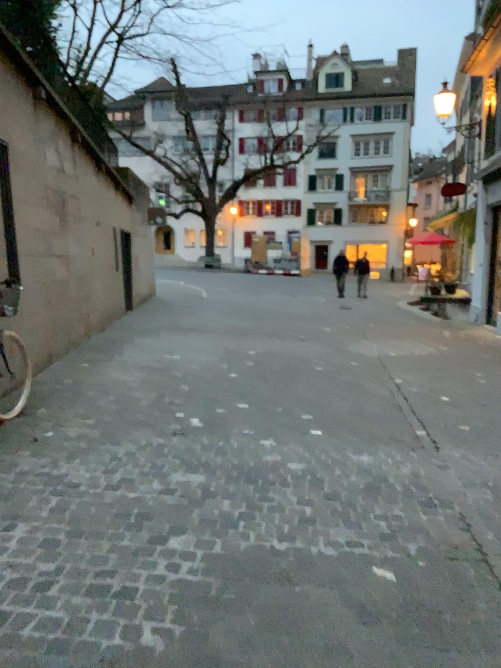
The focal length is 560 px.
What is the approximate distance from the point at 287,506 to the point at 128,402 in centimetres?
235

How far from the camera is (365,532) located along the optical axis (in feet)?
9.19

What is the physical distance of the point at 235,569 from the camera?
7.94 feet

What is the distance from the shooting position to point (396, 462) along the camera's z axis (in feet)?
12.6

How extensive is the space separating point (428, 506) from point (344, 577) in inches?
37.7

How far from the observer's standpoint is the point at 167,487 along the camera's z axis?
10.6ft

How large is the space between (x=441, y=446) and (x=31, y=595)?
3.04m

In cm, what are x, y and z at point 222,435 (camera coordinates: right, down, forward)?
(-21, 82, 421)

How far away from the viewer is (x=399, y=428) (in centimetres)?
457

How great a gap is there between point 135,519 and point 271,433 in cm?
169

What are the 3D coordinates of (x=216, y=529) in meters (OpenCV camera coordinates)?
(-0.16, 1.00, 2.76)

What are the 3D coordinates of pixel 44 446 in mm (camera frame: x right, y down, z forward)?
(-1402, 817, 3814)

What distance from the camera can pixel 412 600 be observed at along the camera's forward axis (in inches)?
88.6

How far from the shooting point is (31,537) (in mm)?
2607

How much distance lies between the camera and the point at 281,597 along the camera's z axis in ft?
7.34

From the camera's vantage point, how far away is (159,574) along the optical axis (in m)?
2.35
